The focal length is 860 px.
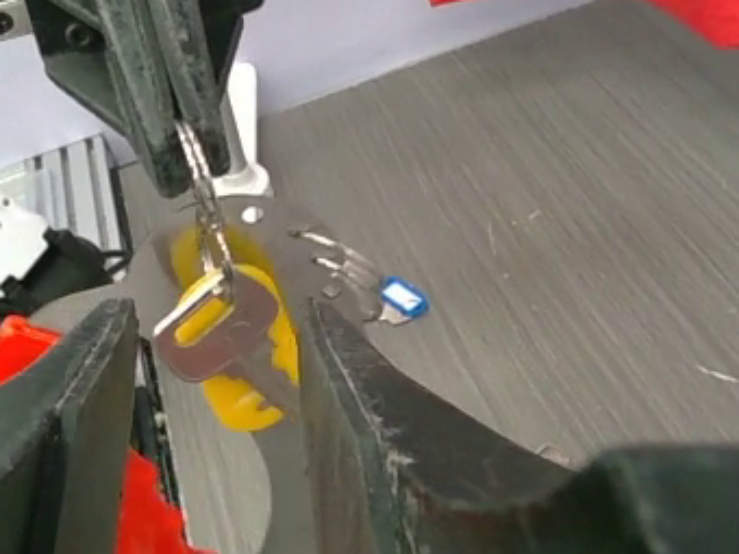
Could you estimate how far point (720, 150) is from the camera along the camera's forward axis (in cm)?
74.2

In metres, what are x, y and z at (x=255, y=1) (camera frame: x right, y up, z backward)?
(-0.029, 0.072, -0.216)

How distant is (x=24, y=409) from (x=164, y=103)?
78mm

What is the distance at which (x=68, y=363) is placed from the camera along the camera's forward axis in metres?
0.106

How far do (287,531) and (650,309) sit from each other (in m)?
0.303

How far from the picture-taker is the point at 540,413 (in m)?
0.613

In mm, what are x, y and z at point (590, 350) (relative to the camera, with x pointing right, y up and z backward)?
(152, -51, -639)

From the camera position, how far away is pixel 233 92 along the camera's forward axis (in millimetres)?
851

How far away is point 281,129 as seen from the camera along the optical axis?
2.793 feet

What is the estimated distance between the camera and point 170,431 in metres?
0.643

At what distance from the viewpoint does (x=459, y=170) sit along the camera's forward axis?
2.535 feet

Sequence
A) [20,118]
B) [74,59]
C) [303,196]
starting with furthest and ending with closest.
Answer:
[20,118], [303,196], [74,59]

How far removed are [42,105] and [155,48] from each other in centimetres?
75.2

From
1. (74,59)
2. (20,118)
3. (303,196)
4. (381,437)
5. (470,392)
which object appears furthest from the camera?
(20,118)

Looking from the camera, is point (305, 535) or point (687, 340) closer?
point (305, 535)

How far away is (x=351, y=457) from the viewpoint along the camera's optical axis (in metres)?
0.088

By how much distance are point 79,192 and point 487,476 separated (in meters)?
0.806

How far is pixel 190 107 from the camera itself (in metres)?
0.152

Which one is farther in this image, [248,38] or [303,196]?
[248,38]

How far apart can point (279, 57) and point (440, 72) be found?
17.0 cm

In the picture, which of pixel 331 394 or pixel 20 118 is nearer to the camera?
pixel 331 394

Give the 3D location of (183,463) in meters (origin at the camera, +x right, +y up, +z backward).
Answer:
(-0.137, -0.137, -0.623)

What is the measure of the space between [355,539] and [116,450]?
0.046 m
